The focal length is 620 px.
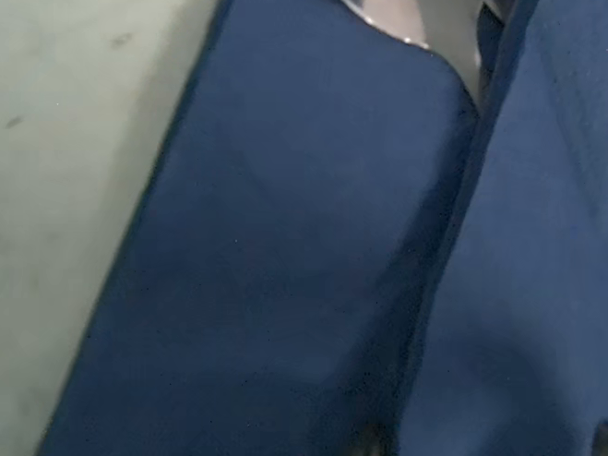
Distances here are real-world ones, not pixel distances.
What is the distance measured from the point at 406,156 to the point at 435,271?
17mm

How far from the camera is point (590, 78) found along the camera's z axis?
90 mm

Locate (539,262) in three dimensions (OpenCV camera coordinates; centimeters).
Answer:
(3.7, 0.6, 9.6)

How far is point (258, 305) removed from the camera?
0.322 feet

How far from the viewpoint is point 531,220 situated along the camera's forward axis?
0.095 m

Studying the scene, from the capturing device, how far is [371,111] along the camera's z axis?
3.78 inches

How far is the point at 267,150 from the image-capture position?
9.4 centimetres

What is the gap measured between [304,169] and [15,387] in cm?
4.2

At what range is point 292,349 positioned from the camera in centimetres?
10.0

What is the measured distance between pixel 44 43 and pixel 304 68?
0.104 ft

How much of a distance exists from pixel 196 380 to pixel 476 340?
4.0 cm

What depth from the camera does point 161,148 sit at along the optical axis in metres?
0.094

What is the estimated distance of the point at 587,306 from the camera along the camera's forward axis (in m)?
0.098

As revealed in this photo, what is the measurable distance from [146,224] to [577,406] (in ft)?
0.231

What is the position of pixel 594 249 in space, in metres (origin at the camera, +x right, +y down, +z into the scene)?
(0.047, 0.004, 0.096)

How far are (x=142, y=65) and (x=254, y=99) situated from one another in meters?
0.015

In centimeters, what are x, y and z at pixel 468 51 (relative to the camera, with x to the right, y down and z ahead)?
(2.5, -2.6, 9.5)

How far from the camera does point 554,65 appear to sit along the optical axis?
0.090 m
